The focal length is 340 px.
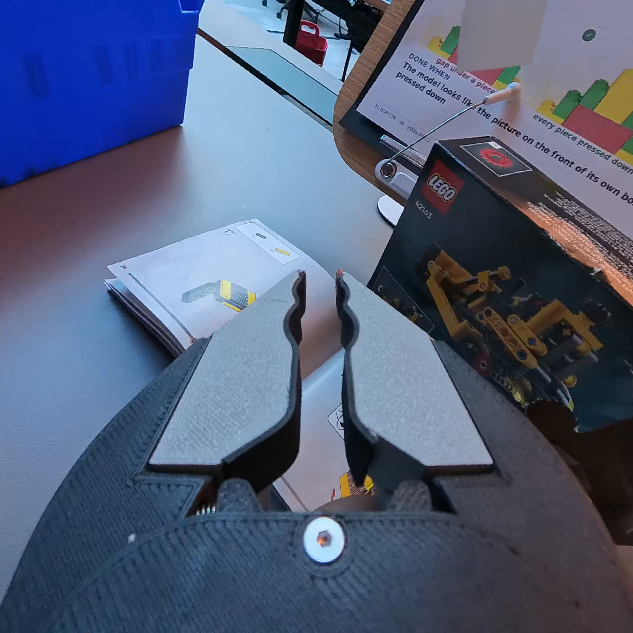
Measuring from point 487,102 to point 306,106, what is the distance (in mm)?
312

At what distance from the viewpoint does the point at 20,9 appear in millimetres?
163

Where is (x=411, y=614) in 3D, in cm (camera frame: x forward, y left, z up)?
(4.4, -1.2, -3.7)

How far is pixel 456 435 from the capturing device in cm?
7.0

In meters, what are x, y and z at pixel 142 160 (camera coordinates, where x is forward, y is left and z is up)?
(0.276, 0.142, 0.128)

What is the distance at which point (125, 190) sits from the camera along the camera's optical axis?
0.819 feet

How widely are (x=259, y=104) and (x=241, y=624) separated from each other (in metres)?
0.48

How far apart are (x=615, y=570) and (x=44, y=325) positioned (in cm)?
22.2

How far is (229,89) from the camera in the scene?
40.8 cm

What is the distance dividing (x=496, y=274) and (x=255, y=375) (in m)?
0.13

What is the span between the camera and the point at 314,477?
165mm

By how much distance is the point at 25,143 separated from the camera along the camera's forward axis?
0.21 meters

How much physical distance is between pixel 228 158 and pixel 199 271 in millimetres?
179

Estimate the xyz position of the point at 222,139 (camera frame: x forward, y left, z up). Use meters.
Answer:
(0.335, 0.094, 0.177)

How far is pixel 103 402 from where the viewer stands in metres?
0.16

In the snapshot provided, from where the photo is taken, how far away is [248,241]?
0.21m

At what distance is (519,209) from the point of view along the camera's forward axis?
0.14 metres
